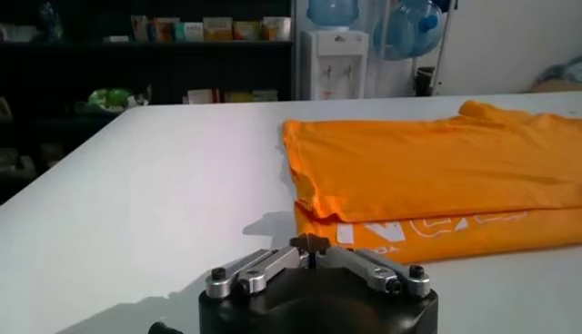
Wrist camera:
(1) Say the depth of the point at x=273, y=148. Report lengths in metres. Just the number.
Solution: 0.428
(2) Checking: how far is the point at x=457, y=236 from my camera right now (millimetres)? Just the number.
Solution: 251
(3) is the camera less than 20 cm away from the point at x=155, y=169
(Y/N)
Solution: N.
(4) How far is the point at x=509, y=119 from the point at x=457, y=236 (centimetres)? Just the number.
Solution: 36.7
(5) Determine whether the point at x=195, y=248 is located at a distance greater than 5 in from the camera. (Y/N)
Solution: Y.
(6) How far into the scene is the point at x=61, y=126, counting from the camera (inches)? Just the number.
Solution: 60.6
